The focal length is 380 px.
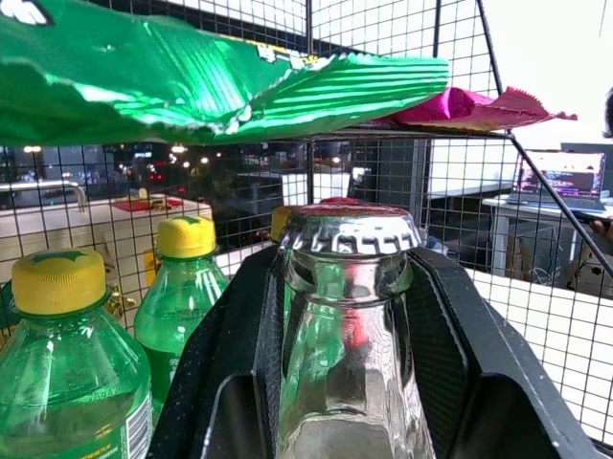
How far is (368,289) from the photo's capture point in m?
0.079

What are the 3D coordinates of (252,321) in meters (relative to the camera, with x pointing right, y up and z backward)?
(-0.010, -0.016, -0.067)

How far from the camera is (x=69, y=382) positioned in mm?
136

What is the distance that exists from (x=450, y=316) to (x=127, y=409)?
138mm

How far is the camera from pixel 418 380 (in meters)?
0.081

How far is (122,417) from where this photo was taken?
5.73 inches

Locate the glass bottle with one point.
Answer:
[350, 287]

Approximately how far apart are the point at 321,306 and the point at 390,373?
0.068 feet

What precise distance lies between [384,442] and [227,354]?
0.160 feet

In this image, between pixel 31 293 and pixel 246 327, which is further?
pixel 31 293

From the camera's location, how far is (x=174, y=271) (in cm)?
19.3

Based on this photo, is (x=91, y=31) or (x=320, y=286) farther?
(x=320, y=286)

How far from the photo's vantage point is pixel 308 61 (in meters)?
0.086

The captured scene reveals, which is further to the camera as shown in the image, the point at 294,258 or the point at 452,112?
the point at 452,112

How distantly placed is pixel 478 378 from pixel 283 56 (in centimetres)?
7.8

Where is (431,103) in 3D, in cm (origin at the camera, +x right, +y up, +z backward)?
(3.9, 4.0, -12.1)

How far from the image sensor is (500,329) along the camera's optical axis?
0.208ft

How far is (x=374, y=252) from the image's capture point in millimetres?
76
